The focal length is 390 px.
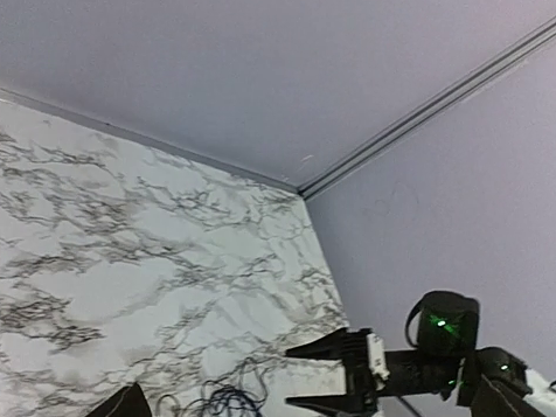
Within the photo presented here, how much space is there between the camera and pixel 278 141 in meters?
0.807

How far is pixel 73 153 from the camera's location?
511mm

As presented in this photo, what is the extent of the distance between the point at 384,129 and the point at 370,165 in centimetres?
9.6

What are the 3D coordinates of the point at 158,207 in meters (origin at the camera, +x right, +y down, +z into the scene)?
(-0.185, -0.002, 0.592)

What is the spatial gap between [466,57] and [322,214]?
1.669 ft

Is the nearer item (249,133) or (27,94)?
(27,94)

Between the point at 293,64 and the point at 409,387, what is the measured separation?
509 mm

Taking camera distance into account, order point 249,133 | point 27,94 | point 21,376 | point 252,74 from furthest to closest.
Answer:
point 249,133, point 252,74, point 27,94, point 21,376

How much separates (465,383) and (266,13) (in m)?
0.544

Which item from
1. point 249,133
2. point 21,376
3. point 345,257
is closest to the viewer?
point 21,376

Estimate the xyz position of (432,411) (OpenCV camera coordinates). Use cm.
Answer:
(32.3, 43.5, 71.8)

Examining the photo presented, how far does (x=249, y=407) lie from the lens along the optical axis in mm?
510

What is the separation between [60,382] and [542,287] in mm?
791

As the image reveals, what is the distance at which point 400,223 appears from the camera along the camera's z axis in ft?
2.794

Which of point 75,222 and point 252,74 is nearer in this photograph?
point 75,222

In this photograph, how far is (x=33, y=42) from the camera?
0.424 meters

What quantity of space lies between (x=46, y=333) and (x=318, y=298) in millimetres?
542

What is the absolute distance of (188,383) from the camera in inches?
18.27

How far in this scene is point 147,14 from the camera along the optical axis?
455 mm

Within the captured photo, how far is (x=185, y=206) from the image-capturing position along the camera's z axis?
63.8 cm

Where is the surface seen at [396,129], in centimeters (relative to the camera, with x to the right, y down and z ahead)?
(27.3, -18.4, 87.0)

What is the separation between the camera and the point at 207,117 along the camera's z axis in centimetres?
67.4

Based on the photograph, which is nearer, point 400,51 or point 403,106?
point 400,51
